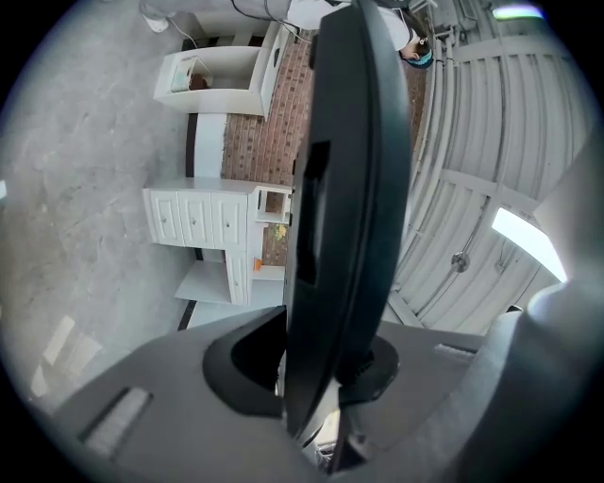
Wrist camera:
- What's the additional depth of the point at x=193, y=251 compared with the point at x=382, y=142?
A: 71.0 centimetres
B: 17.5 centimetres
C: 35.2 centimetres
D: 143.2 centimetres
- D: 143.2 centimetres
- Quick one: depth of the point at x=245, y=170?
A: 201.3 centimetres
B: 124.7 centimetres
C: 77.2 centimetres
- B: 124.7 centimetres
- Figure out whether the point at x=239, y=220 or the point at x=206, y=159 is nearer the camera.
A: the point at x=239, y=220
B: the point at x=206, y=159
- A: the point at x=239, y=220
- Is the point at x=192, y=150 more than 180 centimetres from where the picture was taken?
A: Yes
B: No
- B: No
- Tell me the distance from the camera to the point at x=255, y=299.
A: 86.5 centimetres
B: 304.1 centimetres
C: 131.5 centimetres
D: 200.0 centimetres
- C: 131.5 centimetres
